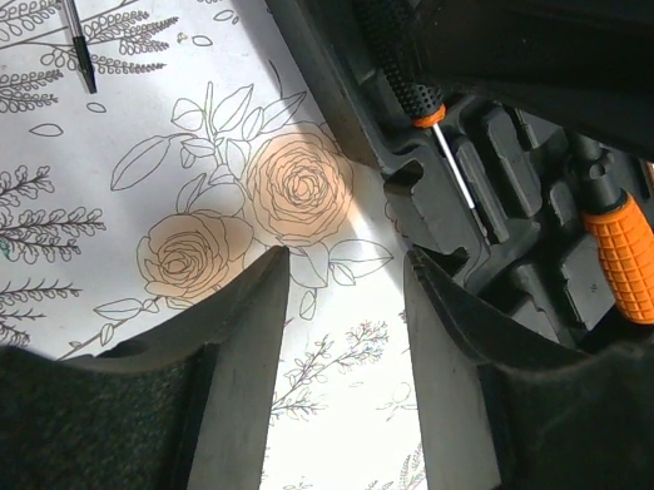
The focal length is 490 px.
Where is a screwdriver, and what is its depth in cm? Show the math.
Position in the image: (630, 252)
Edges: (594, 235), (643, 215)
Span in pixels = √((643 − 594)² + (235 − 215)²) = 53 px
Real span ≈ 2.1 cm
Distance from the camera = focal length × real span / span in pixels = 490 × 2.1 / 53 = 19.4 cm
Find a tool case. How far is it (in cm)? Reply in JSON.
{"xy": [535, 270], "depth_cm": 19.4}
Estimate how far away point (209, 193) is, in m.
0.15
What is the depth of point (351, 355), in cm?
17.6
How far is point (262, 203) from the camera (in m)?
0.15
